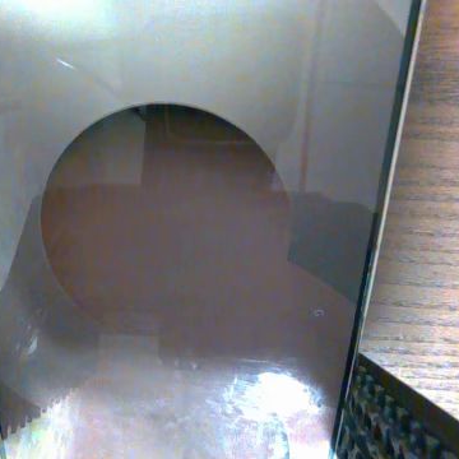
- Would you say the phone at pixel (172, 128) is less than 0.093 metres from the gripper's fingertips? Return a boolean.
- True
